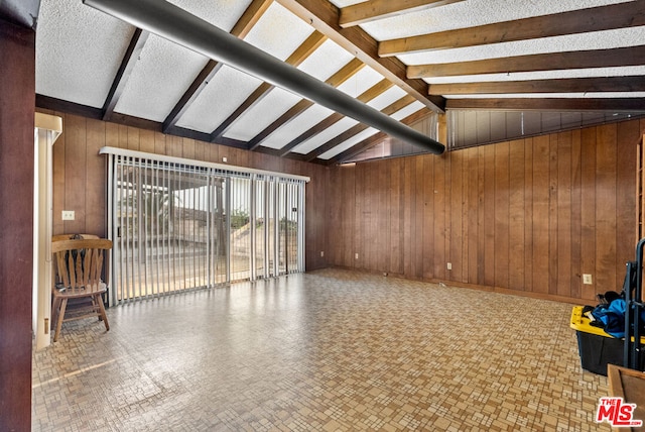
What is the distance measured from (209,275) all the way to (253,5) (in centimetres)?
396

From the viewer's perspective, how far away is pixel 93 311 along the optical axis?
3662 mm

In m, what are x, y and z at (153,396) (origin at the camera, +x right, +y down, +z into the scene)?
(-1.17, 1.24, 2.03)

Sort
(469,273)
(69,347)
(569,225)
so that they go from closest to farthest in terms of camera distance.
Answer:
1. (69,347)
2. (569,225)
3. (469,273)

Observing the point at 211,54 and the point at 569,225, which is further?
the point at 569,225

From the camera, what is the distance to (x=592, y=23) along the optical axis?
7.76 ft

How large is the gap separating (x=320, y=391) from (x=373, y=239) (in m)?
4.65

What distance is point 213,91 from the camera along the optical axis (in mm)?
3998

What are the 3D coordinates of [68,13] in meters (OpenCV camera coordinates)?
(-2.19, -1.74, 2.53)

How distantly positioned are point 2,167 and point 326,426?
2.05 m

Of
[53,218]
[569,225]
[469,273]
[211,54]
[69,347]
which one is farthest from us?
[469,273]

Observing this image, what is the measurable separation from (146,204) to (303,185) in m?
3.23

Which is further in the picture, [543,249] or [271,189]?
[271,189]

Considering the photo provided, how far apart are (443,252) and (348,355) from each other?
359 centimetres

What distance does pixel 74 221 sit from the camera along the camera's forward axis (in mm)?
3822

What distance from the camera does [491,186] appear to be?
5008 mm

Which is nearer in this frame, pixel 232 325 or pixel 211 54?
pixel 211 54

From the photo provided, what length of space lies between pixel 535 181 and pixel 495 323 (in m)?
2.47

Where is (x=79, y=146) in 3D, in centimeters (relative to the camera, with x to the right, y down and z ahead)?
(-318, -90, 384)

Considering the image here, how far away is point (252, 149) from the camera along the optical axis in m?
5.70

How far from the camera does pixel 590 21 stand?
2367mm

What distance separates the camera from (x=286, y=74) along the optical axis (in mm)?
2752

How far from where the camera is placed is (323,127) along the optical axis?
5.41 metres
